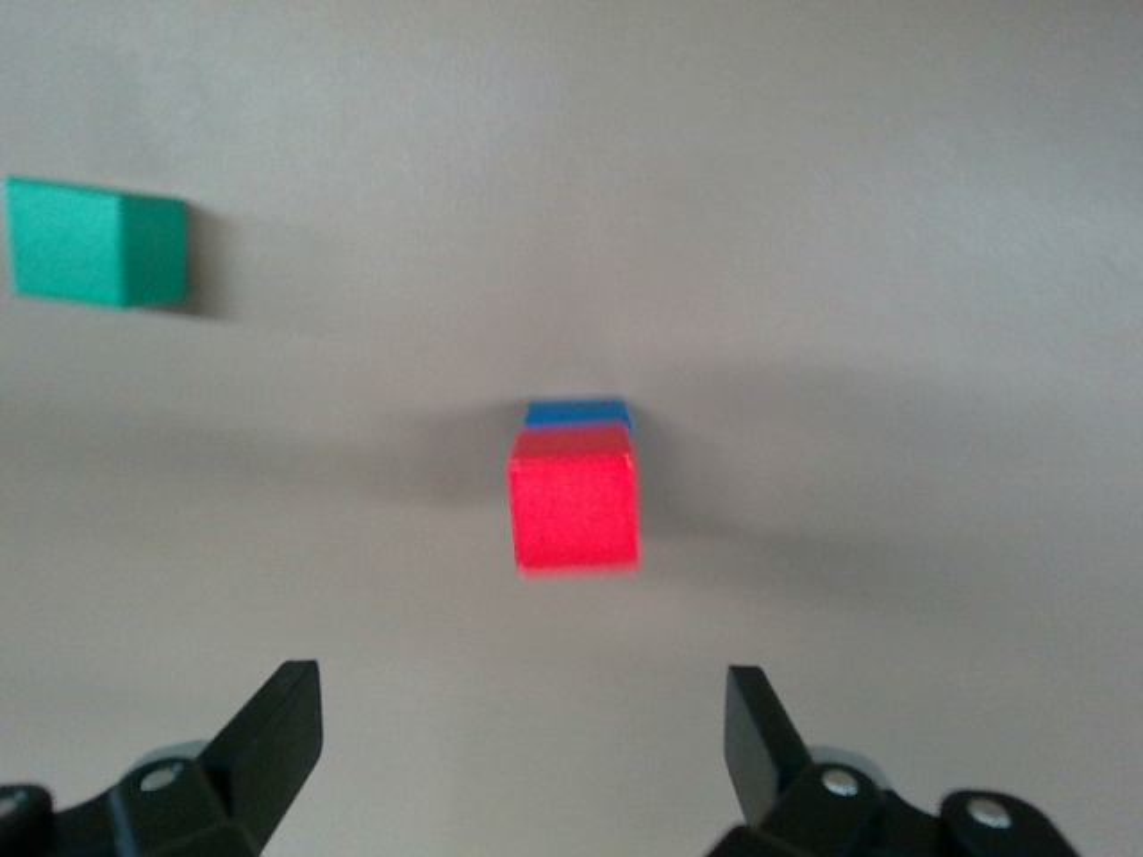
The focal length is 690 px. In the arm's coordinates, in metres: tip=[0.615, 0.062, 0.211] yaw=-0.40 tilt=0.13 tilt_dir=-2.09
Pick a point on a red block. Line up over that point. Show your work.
Red block: at (575, 507)
Where the gripper would land: (550, 505)
Error right in the image ≈ 0.010 m
Error up in the image ≈ -0.001 m
Image right, in the arm's axes = (cos(yaw), sin(yaw)) = (cos(-0.40), sin(-0.40)) = (0.921, -0.389)
Image up, in the arm's axes = (-sin(yaw), cos(yaw)) = (0.389, 0.921)
Move = error right · image right + error up · image up = 0.010 · (0.921, -0.389) + (-0.001) · (0.389, 0.921) = (0.009, -0.005) m
Target = tip + move = (0.615, 0.062) + (0.009, -0.005) = (0.624, 0.057) m
Length of the move = √(0.009² + (-0.005)²) = 0.010 m
Lined up before moving (within 0.02 m)? 0.010 < 0.02, so yes
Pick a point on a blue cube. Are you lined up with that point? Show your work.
Blue cube: at (579, 413)
Where the gripper would land: (550, 505)
Error right in the image ≈ 0.012 m
Error up in the image ≈ 0.023 m
Image right, in the arm's axes = (cos(yaw), sin(yaw)) = (cos(-0.40), sin(-0.40)) = (0.921, -0.389)
Image up, in the arm's axes = (-sin(yaw), cos(yaw)) = (0.389, 0.921)
Move = error right · image right + error up · image up = 0.012 · (0.921, -0.389) + 0.023 · (0.389, 0.921) = (0.020, 0.017) m
Target = tip + move = (0.615, 0.062) + (0.020, 0.017) = (0.635, 0.079) m
Length of the move = √(0.020² + 0.017²) = 0.026 m
Lined up (within 0.02 m)? 0.026 ≥ 0.02, so no
